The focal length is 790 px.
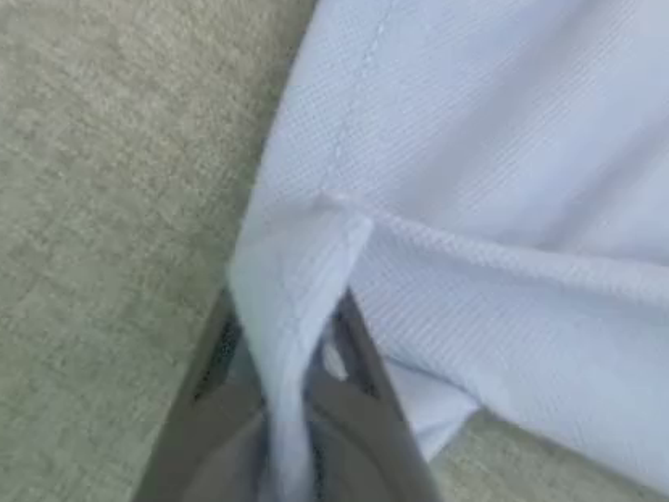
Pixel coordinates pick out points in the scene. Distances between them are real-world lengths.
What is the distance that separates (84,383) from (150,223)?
2.6 centimetres

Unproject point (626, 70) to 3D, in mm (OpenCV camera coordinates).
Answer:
(56, -35, 157)

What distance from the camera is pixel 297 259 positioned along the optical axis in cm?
9.1

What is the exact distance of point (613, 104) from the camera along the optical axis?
155mm

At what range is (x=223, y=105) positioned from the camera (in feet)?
0.421

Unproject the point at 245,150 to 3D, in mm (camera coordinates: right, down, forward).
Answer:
(-15, -17, 130)

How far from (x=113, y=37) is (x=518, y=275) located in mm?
73

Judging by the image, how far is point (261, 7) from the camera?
0.133 meters

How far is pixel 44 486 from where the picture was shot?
11.3 cm

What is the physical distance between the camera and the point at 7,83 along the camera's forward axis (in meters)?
0.113

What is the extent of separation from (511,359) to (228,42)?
6.9 cm

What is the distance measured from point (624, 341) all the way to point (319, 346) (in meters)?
0.070

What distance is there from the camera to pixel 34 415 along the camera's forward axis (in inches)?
4.43

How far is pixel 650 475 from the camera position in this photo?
0.485ft

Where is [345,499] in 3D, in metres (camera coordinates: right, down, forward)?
(0.001, 0.023, 0.073)

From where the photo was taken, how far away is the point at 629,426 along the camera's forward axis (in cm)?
14.1
